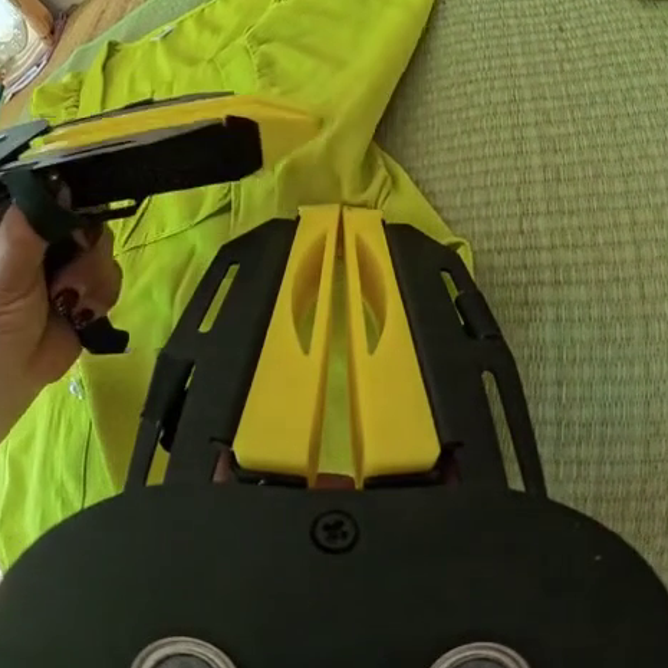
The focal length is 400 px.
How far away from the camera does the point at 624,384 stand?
13.5cm

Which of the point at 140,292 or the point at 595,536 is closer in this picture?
the point at 595,536

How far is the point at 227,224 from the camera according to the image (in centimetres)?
24.1

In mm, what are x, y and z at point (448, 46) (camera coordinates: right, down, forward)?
(66, -156, 178)

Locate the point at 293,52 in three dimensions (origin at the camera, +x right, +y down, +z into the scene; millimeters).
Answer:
(-28, -182, 217)

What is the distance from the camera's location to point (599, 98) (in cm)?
14.0

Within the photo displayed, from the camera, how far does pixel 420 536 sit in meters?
0.05

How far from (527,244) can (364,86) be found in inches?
4.63

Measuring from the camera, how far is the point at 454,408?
0.236 feet

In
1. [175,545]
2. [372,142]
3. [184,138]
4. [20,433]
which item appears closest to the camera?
[175,545]

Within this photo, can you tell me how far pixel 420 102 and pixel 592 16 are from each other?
0.11 meters

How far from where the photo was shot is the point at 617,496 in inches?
5.20

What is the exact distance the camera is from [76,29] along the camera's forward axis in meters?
0.55

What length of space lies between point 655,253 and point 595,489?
0.315ft

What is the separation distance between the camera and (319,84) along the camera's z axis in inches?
7.91

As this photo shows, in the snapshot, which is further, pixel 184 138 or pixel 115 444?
pixel 115 444

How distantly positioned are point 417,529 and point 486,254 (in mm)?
138

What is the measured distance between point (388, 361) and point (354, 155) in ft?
0.46

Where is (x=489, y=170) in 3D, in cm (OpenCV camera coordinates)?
(7.3, -7.3, 16.6)

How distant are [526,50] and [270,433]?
0.699 feet

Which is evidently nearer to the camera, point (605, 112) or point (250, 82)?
point (605, 112)

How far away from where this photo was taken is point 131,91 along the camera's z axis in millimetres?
348

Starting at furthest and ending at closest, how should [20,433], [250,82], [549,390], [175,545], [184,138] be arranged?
1. [20,433]
2. [250,82]
3. [549,390]
4. [184,138]
5. [175,545]
